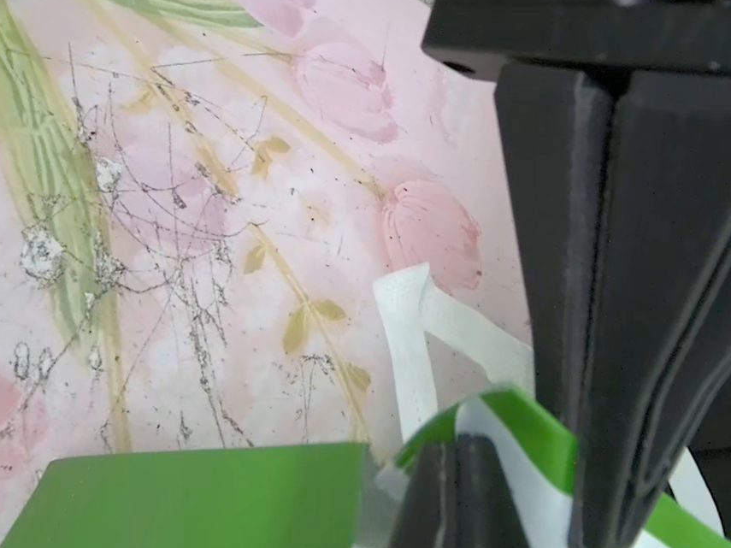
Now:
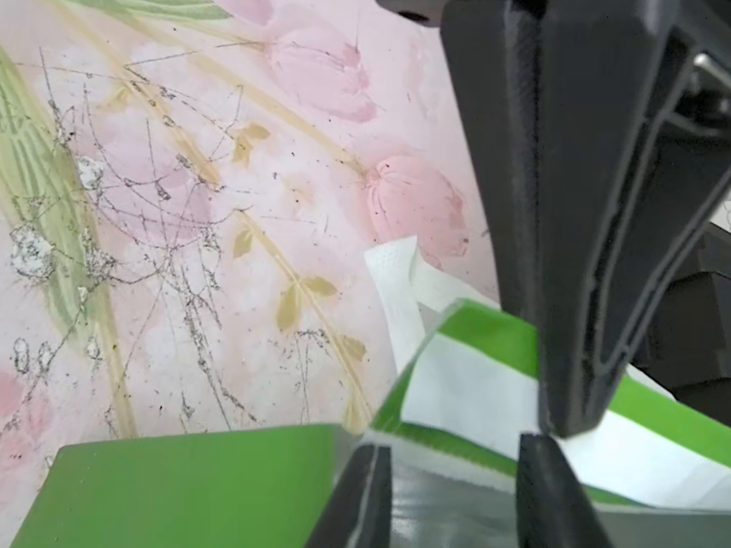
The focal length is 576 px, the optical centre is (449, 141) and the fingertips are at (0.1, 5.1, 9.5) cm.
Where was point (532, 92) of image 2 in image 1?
[598, 178]
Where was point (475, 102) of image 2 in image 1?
[530, 177]
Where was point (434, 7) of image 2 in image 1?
[489, 65]
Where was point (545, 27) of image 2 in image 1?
[624, 110]
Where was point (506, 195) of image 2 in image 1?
[557, 287]
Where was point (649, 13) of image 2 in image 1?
out of view
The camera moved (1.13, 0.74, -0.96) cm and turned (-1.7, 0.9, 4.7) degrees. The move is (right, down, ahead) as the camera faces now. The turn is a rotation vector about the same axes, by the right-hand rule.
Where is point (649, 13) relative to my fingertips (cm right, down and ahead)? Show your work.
Same point in image 1: out of view, so can't triangulate
Depth by eye ≈ 8.2 cm
Right of the camera = (x − centre x) × depth ÷ focal length = (649 − 449) × 8.2 ÷ 576 = 2.8 cm
Down from the camera = (y − centre y) × depth ÷ focal length = (13 − 141) × 8.2 ÷ 576 = -1.8 cm
From the fingertips = (right, down, depth) − fingertips = (2.8, -1.8, 8.2) − (0.1, 5.1, 9.5) = (2.7, -6.9, -1.3) cm
Would the fingertips close on that exact spot? no
